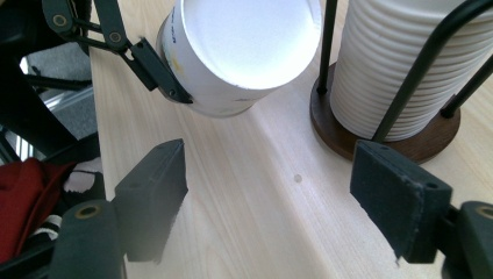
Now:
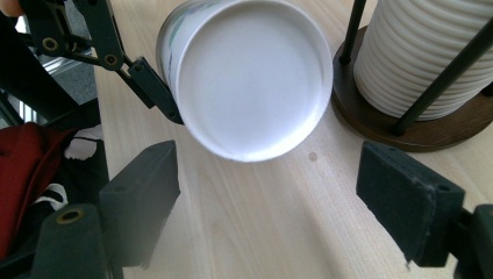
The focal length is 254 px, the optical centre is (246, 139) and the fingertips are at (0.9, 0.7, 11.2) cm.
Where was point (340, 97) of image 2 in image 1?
[318, 122]
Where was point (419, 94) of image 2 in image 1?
[383, 116]
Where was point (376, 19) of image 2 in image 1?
[343, 46]
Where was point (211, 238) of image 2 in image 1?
[204, 261]
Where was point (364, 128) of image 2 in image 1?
[342, 150]
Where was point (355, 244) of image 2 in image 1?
[340, 259]
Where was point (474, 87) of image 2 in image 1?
[430, 110]
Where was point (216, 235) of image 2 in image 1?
[210, 257]
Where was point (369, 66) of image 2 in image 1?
[341, 91]
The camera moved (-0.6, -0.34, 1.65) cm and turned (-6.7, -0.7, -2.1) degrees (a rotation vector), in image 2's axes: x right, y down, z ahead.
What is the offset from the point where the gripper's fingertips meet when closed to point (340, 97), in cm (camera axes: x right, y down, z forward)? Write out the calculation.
Match in image 1: (318, 122)
Lens distortion: small
With the camera's turn undone = (318, 122) rotated by (6.7, 0.7, 2.1) degrees = (324, 94)
Parallax in x = 324 - 340 = -16 px
Pixels from centre = 324 - 246 = 78 px
Depth = (focal length · move right - pixels from centre · move ahead) / parallax = (254 · (-0.6) - 78 · 1.65) / (-16) = (-152.4 - 128.7) / (-16) = -281.1 / (-16) = 17.6 cm
Right of the camera = (x - centre x) · depth / focal length = (340 - 246) · 17.6 / 254 = 6.5 cm
Down from the camera = (y - centre y) · depth / focal length = (97 - 139) · 17.6 / 254 = -2.9 cm
Offset = (right, down, depth) - fingertips = (6.5, -2.9, 17.6) - (0.9, 0.7, 11.2) = (5.6, -3.6, 6.4) cm
Between the fingers? no
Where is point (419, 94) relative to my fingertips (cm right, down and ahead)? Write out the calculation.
Match in image 1: (383, 116)
Lens distortion: small
With the camera's turn undone = (383, 116) rotated by (6.7, 0.7, 2.1) degrees = (391, 91)
Parallax in x = 391 - 419 = -28 px
Pixels from centre = 391 - 246 = 145 px
Depth = (focal length · move right - pixels from centre · move ahead) / parallax = (254 · (-0.6) - 145 · 1.65) / (-28) = (-152.4 - 239.25) / (-28) = -391.65 / (-28) = 14.0 cm
Right of the camera ≈ 9.7 cm
Down from the camera ≈ -2.5 cm
Offset = (right, down, depth) - fingertips = (9.7, -2.5, 14.0) - (0.9, 0.7, 11.2) = (8.8, -3.2, 2.8) cm
Between the fingers? no
